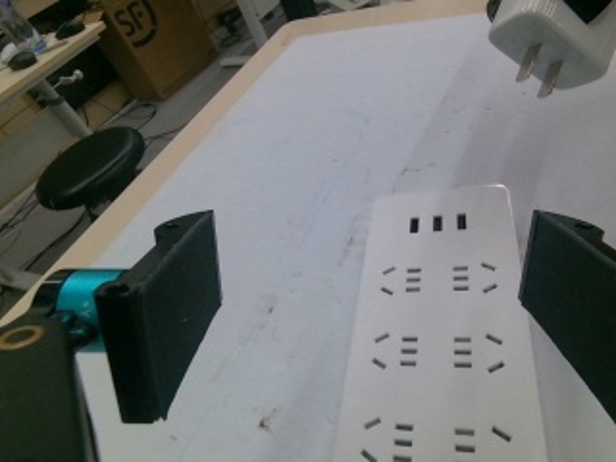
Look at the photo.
The surface at x=178, y=139 and the strip at x=445, y=326 differ in depth, and the closer of them is the strip at x=445, y=326.
From where the picture was taken, the surface at x=49, y=102 is about 160.7 centimeters away.
In this image, the depth of the surface at x=143, y=35 is roughly 223.5 centimeters.
The camera sees the surface at x=503, y=443 at a depth of 16.1 centimeters.
In camera coordinates, the surface at x=472, y=181 has a depth of 30.0 centimeters.
Of the surface at x=14, y=60 and the surface at x=239, y=33, the more remote from the camera is the surface at x=239, y=33.
The distance separating the surface at x=143, y=35 and the strip at x=445, y=326 is roughly 247.7 centimeters.
